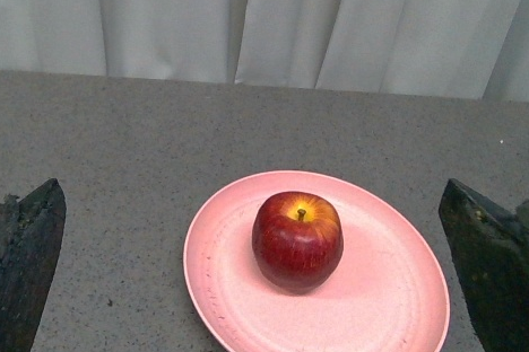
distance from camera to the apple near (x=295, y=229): 36.0 cm
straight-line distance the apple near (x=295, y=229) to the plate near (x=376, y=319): 10.8 cm
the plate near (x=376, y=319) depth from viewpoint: 37.4 cm
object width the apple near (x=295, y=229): 7.3 cm
